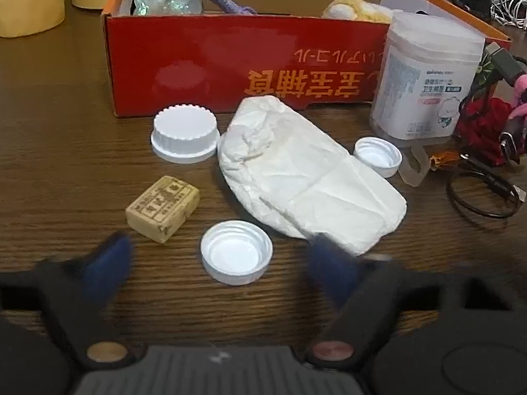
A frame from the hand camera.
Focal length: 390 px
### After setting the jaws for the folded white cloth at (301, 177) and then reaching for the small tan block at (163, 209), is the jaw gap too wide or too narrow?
Too wide.

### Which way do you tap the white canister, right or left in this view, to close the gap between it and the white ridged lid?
Left.

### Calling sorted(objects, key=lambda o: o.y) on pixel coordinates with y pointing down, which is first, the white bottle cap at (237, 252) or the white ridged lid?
The white ridged lid.

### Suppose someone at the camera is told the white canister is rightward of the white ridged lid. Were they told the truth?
Yes.

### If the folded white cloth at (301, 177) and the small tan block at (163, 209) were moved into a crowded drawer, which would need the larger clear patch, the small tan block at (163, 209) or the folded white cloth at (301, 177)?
The folded white cloth.

